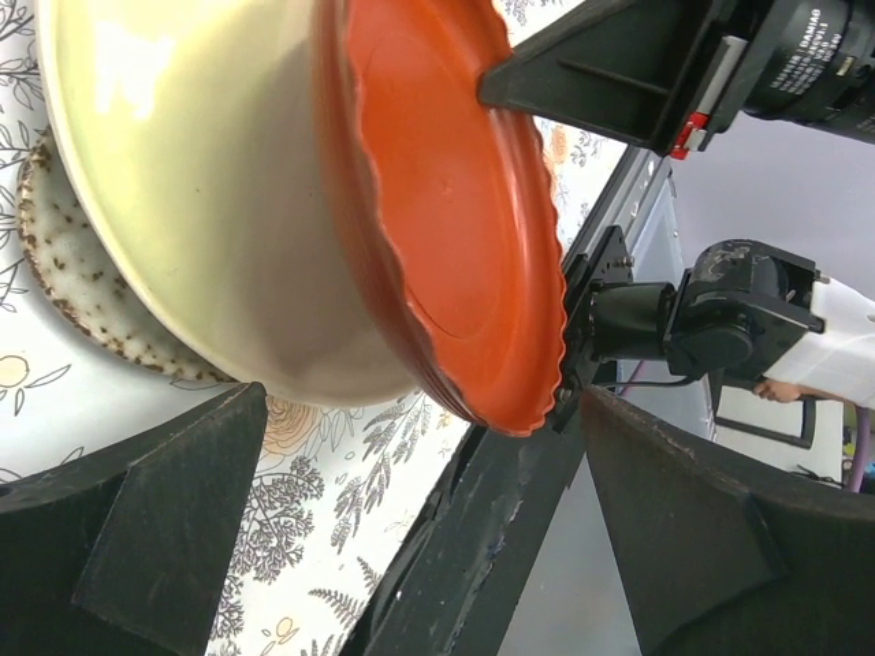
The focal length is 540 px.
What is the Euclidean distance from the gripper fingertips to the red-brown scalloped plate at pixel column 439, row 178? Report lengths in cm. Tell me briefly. About 8.2 centimetres.
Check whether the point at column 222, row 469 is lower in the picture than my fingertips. Yes.
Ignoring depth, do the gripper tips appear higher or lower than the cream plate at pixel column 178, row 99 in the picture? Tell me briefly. In the picture, the gripper tips appear lower than the cream plate at pixel column 178, row 99.
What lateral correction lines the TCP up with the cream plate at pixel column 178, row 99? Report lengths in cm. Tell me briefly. It's 7.1 centimetres to the left.
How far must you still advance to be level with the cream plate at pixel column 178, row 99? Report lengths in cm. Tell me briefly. Estimated 6.7 centimetres.
